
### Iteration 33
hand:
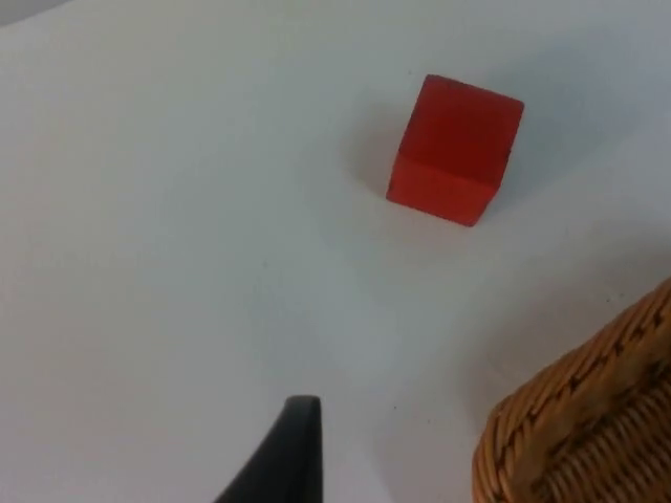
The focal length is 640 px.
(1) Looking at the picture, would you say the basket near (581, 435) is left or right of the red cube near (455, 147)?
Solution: right
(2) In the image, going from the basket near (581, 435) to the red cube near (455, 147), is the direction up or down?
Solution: up

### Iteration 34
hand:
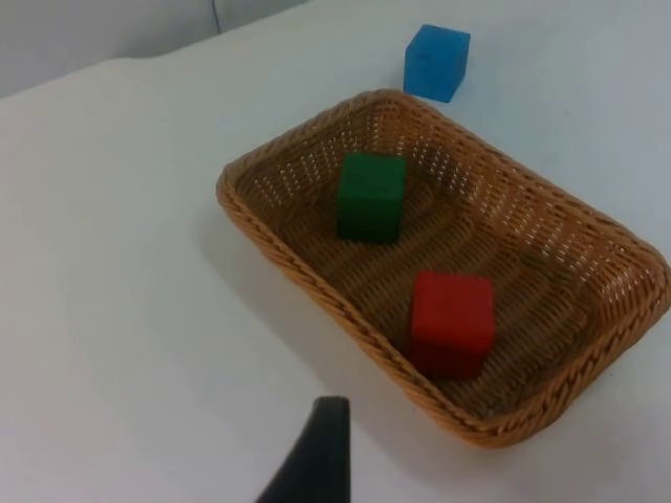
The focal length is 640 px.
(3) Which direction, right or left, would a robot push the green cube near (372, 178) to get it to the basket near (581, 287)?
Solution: right
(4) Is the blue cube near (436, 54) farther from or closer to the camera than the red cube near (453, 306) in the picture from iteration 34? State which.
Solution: farther
